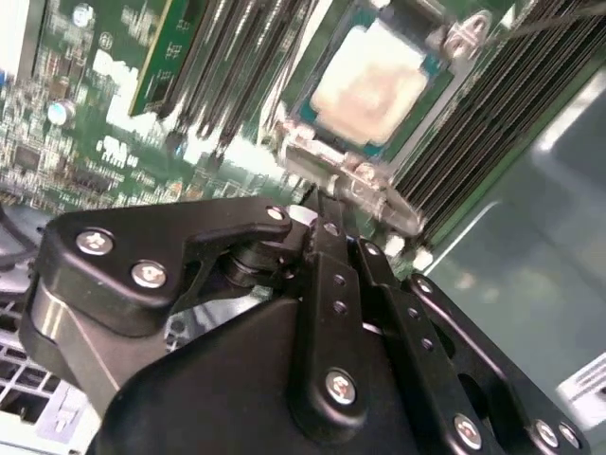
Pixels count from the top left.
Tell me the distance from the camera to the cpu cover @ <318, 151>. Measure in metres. 0.19m
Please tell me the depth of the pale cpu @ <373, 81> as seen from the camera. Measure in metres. 0.17m
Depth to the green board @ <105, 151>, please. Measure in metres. 0.19m
